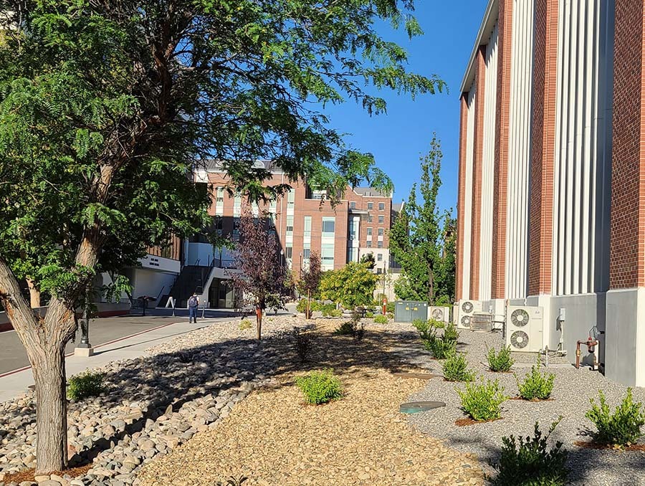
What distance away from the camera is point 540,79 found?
1789 centimetres

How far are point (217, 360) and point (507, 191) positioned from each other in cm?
1404

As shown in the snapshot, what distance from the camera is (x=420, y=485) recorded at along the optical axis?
5.79 metres

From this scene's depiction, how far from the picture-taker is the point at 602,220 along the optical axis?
519 inches

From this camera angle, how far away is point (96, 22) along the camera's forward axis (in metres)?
6.80

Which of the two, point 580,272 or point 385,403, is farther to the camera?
point 580,272

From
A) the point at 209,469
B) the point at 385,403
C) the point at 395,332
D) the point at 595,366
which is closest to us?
the point at 209,469

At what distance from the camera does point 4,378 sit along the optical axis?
13562 mm

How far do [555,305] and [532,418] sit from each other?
9.13m

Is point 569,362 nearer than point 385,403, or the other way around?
point 385,403

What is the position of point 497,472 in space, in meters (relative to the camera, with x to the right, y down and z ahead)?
(1.59, 2.09, 5.74)

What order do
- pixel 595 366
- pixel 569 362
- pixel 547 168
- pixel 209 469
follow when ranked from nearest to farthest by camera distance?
pixel 209 469
pixel 595 366
pixel 569 362
pixel 547 168

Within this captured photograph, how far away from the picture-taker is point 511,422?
755 centimetres

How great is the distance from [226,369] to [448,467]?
9304 mm

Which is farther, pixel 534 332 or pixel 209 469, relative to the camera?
pixel 534 332

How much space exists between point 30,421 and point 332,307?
27.6 metres

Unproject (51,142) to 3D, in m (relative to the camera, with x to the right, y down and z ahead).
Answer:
(-3.08, -1.15, 7.18)

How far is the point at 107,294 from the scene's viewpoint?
7980 mm

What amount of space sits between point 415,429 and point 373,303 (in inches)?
1218

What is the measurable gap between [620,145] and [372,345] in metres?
9.89

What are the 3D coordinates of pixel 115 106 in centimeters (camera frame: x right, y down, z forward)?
(-226, -149, 687)

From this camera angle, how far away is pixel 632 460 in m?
5.82

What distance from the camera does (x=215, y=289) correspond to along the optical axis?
221 feet
